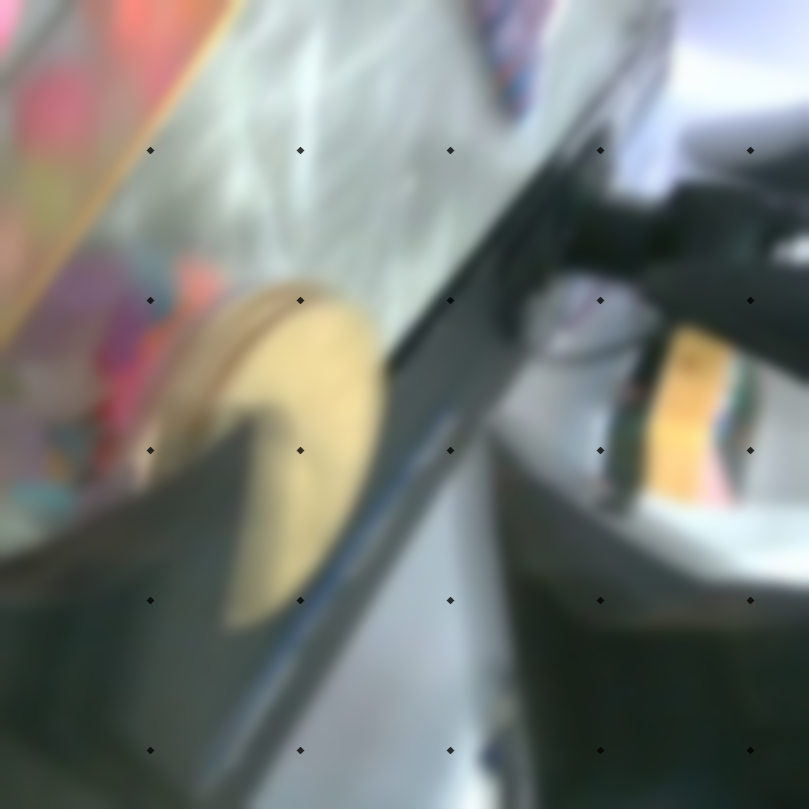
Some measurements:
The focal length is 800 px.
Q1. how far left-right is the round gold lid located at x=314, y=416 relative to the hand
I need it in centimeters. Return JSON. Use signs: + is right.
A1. {"right_cm": -1.5}

